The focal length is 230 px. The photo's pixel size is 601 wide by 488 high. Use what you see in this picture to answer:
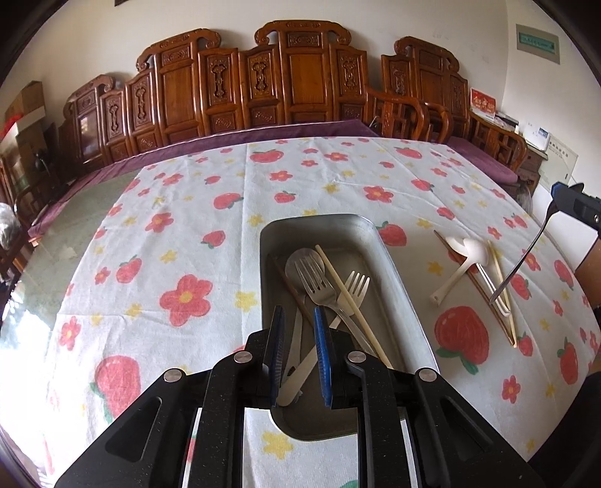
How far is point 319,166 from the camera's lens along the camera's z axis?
0.459 metres

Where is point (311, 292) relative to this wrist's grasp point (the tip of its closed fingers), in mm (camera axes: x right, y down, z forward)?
(12, 4, 107)

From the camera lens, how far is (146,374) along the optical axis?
174mm

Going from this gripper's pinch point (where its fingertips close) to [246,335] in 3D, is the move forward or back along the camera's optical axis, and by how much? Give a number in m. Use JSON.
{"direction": "forward", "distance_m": 0.082}

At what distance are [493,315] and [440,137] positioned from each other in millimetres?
806

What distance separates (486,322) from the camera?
0.203 metres

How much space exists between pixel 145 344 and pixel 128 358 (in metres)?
0.029

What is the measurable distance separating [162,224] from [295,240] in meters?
0.242

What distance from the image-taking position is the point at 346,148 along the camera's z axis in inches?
21.07

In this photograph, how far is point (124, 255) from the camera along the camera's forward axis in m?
0.292

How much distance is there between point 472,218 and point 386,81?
1155 millimetres

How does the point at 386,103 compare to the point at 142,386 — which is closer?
the point at 142,386

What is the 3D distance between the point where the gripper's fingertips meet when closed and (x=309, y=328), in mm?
93

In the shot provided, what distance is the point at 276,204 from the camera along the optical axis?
362 millimetres

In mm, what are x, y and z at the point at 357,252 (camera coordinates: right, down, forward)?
(70, -4, 278)

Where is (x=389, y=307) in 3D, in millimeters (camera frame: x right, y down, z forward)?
(89, 52, 215)

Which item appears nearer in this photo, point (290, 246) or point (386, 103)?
point (290, 246)

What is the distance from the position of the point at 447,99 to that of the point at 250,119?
1275mm

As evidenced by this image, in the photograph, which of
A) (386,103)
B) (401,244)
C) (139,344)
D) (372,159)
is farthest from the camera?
(386,103)

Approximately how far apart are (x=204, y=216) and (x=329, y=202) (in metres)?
0.204

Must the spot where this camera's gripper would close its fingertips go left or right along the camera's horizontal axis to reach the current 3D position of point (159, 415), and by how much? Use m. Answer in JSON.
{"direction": "left", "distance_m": 0.041}

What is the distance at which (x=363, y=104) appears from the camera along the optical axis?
1.061 metres

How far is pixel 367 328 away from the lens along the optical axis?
0.202 m

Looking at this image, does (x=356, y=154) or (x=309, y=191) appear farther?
(x=356, y=154)

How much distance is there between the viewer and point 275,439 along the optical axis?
0.472 ft

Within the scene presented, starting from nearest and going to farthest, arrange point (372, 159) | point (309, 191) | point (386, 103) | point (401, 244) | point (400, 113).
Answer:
point (401, 244) < point (309, 191) < point (372, 159) < point (400, 113) < point (386, 103)

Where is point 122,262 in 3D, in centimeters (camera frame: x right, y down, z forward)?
(-27.6, 1.1, 28.1)
